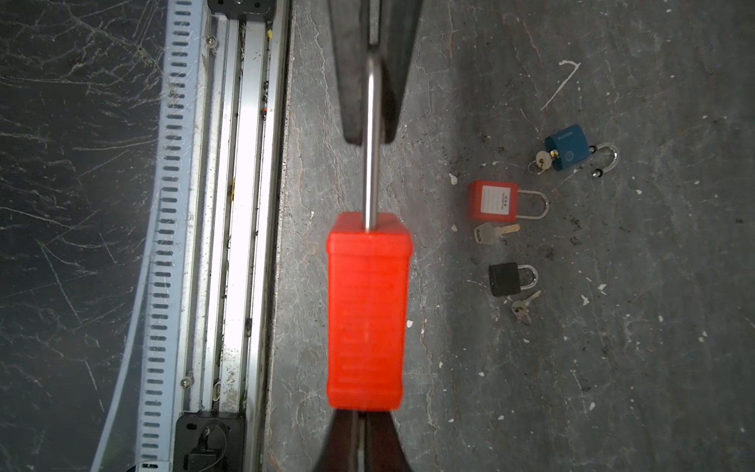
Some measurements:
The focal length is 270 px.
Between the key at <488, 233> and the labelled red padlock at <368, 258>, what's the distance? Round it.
0.28 m
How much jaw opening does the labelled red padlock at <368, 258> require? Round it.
0.02 m
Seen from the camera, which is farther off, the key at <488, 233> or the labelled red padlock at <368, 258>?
the key
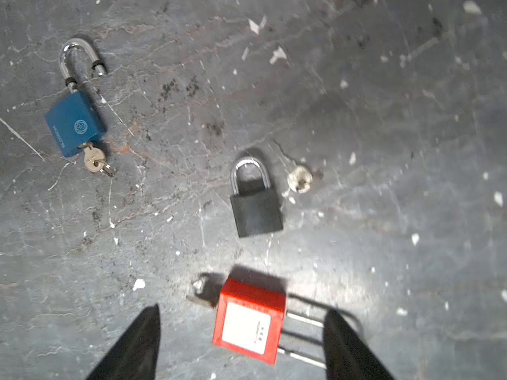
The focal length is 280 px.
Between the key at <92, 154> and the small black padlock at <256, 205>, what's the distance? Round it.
0.13 m
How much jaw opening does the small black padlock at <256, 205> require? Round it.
0.03 m
